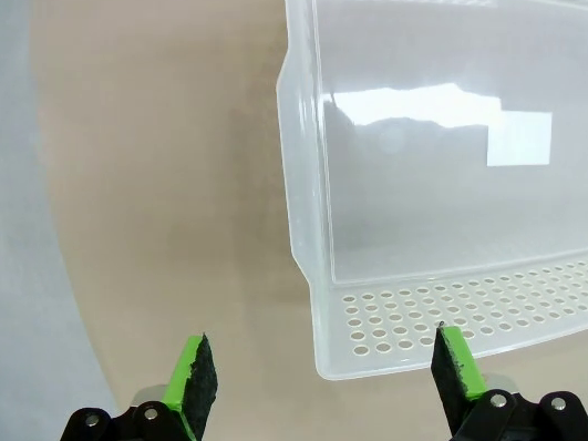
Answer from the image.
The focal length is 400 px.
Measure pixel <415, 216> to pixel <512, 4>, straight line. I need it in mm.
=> Roughly 150mm
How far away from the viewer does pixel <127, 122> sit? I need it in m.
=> Roughly 0.22m
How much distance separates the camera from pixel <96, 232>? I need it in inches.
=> Roughly 10in
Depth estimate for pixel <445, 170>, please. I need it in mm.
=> Roughly 232mm
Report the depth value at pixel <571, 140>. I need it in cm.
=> Roughly 22cm
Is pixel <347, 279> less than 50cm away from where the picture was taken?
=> Yes
